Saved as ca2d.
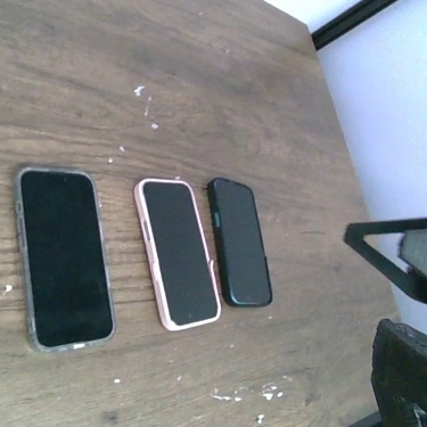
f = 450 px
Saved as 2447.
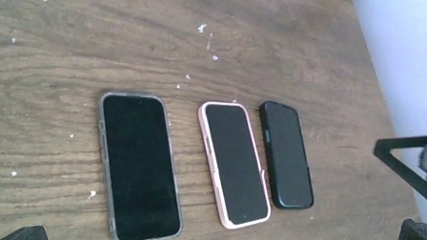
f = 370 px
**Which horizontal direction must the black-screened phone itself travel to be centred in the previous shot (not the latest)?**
Right

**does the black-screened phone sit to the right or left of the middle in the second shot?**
Left

